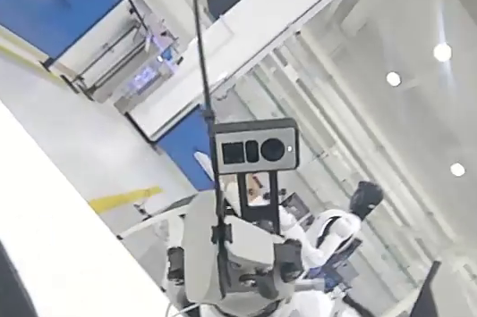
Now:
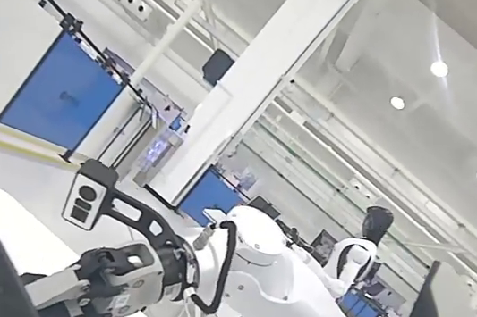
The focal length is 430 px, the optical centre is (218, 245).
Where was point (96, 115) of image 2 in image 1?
[86, 25]
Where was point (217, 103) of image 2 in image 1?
[217, 39]
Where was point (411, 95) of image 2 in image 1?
[407, 74]
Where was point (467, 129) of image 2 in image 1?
[456, 120]
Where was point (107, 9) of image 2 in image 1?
out of view
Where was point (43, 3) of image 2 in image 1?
out of view
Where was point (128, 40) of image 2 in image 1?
out of view
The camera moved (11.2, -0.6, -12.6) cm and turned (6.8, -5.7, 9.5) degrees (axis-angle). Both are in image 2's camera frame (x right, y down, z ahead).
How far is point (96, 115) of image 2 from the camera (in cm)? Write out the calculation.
In image 1: (86, 25)
Lens distortion: too large to triangulate
Estimated depth ~ 444.7 cm
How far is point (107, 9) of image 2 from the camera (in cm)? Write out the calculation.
In image 1: out of view, so can't triangulate
Estimated depth ~ 530.3 cm
